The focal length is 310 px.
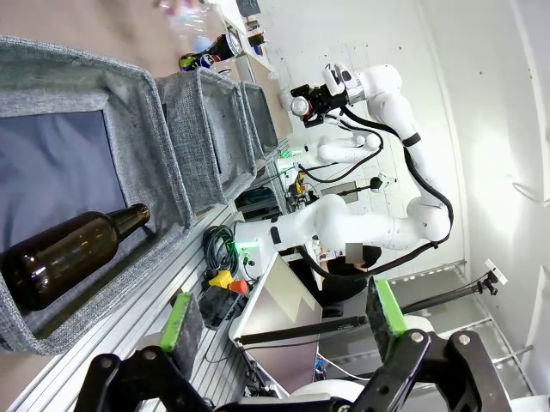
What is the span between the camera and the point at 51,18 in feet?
0.850

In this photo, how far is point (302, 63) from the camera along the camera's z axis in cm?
312.9

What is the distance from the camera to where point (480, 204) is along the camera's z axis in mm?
2746

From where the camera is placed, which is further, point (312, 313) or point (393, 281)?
point (393, 281)

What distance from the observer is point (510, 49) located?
148.8 cm

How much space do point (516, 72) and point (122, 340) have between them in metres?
2.519

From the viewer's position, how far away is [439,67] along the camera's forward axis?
2818 millimetres

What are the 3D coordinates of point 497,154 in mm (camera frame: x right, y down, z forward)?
(1918, -484, 2166)

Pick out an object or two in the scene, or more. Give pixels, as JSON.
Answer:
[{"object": "brown glass bottle", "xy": [74, 258]}]

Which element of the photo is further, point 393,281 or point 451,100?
point 393,281

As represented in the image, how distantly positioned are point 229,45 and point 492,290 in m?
0.752

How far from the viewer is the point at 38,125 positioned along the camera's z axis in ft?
0.786

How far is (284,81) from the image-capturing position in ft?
10.571

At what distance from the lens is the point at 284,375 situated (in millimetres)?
845

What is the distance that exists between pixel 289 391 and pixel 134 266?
29.09 inches

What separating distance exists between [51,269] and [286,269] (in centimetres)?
114.4

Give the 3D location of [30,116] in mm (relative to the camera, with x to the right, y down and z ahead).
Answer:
(-240, -94, 229)

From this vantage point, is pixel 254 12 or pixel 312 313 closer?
pixel 312 313
